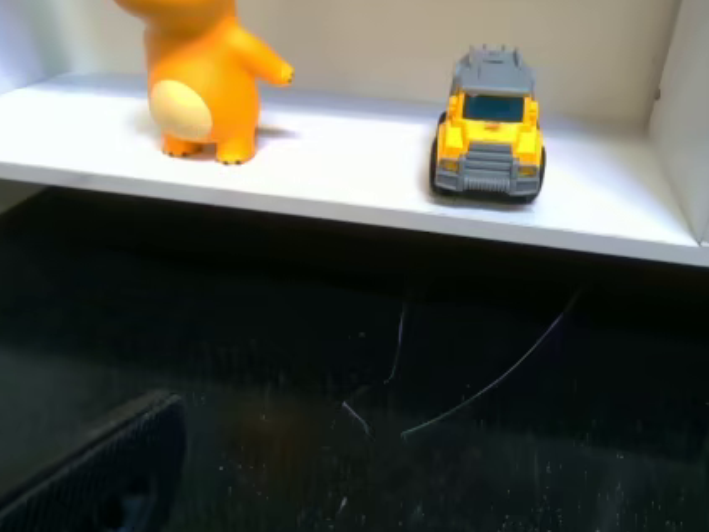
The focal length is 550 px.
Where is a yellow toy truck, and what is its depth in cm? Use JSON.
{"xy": [486, 158], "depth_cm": 28.4}
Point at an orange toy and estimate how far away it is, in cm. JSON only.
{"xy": [207, 57], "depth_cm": 30.8}
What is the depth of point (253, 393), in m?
0.306
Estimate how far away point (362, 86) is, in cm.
47.2
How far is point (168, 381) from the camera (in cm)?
31.2
